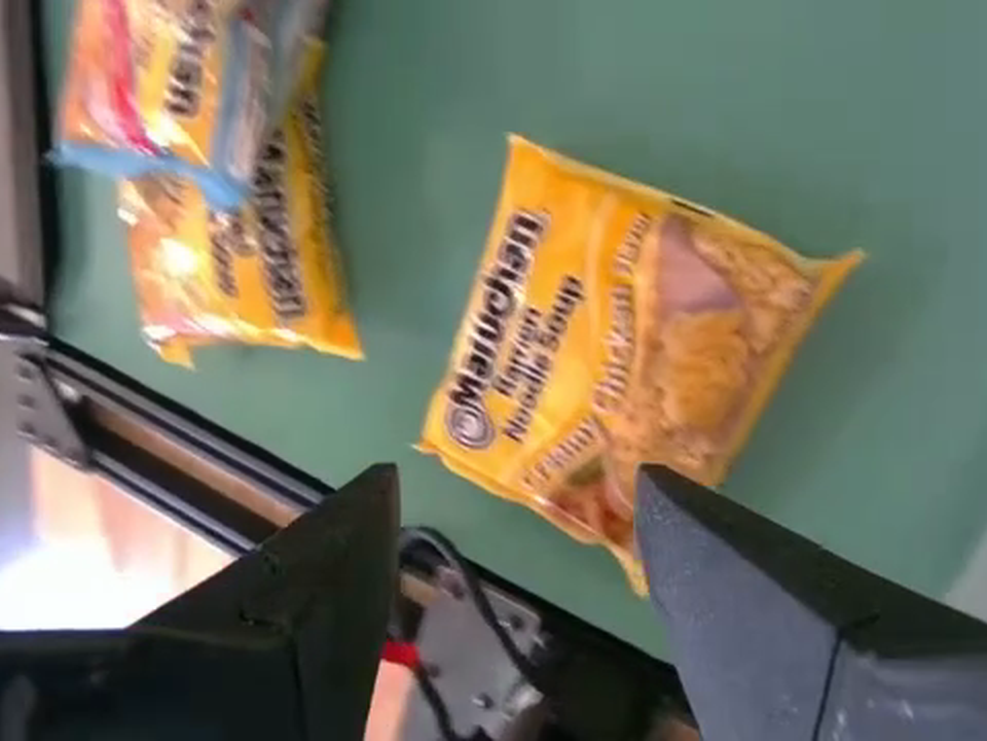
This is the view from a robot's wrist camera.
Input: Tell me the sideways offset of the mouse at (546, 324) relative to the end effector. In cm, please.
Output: This photo doesn't show any mouse.
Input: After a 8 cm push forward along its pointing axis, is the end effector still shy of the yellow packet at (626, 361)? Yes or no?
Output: Yes
